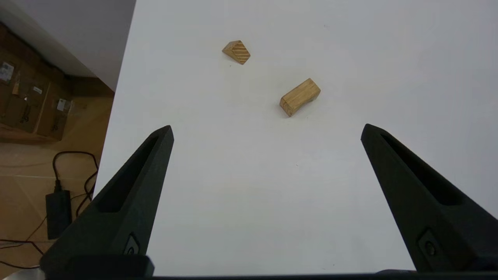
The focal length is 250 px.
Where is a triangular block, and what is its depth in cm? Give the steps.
Pixel: (236, 51)
Edges: (228, 43), (246, 61)
Size in the image = sqrt((246 - 228)**2 + (61 - 43)**2) = 25 px
True size ~ 4.5 cm
Depth = focal length * true size / size in the image = 250 * 4.5 / 25 = 45.0 cm
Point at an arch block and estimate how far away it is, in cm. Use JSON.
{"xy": [300, 97], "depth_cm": 40.2}
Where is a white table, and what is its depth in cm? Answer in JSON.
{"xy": [253, 202], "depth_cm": 38.5}
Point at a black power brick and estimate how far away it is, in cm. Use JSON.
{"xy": [58, 211], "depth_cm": 105.7}
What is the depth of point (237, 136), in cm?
41.2
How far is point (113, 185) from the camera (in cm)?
8.3
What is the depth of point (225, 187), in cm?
39.0
